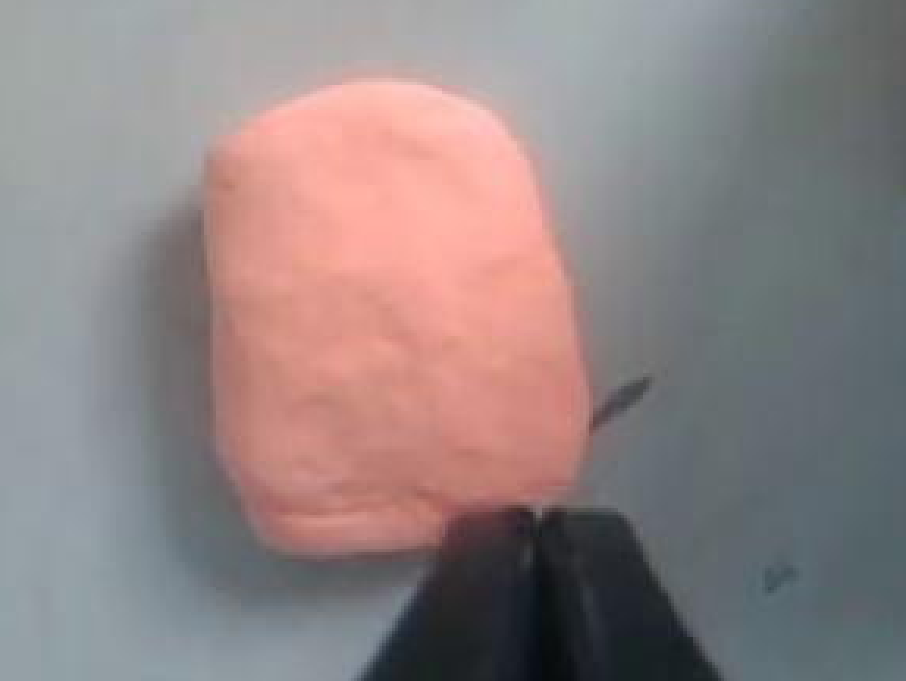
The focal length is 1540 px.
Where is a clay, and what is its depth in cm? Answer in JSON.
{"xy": [393, 318], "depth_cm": 17.3}
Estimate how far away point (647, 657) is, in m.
0.09
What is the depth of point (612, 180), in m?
0.19
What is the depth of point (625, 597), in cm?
10.0
